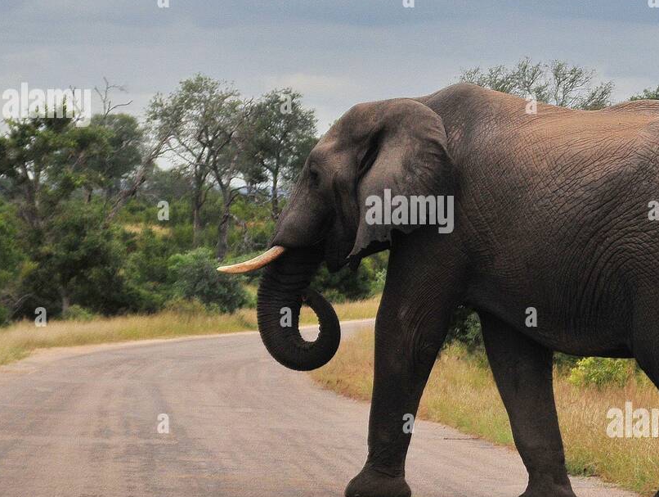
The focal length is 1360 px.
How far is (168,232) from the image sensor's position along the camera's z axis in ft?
247

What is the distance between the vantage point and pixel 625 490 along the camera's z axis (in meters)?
12.0

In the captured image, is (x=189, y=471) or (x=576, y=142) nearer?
(x=576, y=142)

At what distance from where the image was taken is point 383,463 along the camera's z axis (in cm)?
1080

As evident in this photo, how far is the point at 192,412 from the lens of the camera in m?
19.0

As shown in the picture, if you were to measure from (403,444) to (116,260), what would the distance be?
116ft

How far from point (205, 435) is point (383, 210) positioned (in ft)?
20.6

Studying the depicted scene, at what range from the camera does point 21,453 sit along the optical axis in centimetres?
1323

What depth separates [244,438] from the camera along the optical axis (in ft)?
51.7

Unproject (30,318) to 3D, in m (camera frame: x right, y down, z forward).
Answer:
(-9.64, 2.27, 44.70)

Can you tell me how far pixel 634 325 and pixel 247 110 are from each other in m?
58.3

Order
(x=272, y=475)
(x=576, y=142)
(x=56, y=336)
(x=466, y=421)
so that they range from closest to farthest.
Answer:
(x=576, y=142), (x=272, y=475), (x=466, y=421), (x=56, y=336)

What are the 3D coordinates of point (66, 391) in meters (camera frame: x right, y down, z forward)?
(-4.13, 2.25, 21.71)

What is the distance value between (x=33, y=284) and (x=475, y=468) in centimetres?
3353

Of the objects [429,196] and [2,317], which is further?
[2,317]

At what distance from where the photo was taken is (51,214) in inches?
1898

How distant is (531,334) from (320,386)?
15492 mm

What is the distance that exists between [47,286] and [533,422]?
36.1 m

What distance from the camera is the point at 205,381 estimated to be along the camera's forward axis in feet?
82.8

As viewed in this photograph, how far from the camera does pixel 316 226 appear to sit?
1141 cm

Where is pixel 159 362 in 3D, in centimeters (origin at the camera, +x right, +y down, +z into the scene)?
(-372, 250, 3022)

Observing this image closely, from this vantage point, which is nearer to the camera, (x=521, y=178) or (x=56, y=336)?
(x=521, y=178)

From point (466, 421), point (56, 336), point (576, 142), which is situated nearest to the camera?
point (576, 142)
